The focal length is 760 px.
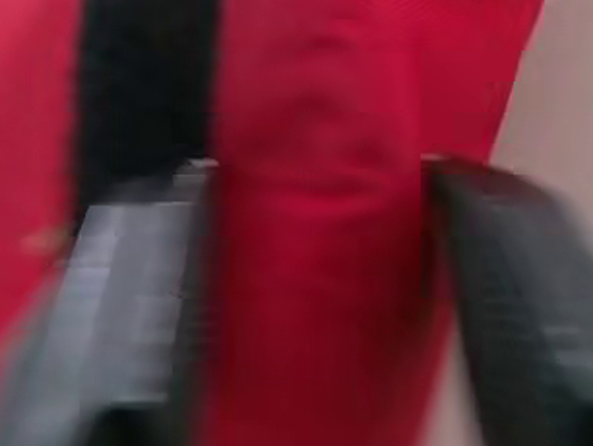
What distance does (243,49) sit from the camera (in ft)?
0.306

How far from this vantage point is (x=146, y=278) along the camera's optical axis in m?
0.067

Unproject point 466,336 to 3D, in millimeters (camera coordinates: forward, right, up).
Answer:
(80, 17, -11)

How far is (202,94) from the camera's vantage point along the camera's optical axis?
94mm

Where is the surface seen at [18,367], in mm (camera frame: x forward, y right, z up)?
(62, -23, -12)

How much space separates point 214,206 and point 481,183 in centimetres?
3.1

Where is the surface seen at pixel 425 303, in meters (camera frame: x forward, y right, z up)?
(0.092, 0.015, -0.009)

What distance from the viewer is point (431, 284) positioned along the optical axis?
0.093 m

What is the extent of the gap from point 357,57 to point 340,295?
29 mm

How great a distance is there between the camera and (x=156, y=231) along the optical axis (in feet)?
0.245

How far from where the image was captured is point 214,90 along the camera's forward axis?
0.309 feet

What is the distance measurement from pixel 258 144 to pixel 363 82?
1.5 centimetres

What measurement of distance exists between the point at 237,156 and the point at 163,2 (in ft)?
0.075

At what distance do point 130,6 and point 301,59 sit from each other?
0.024 meters

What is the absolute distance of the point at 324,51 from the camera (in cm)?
9.1

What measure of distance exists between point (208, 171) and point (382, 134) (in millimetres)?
21

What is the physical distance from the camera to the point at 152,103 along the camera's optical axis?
9.6 centimetres

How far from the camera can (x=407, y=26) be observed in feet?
0.319
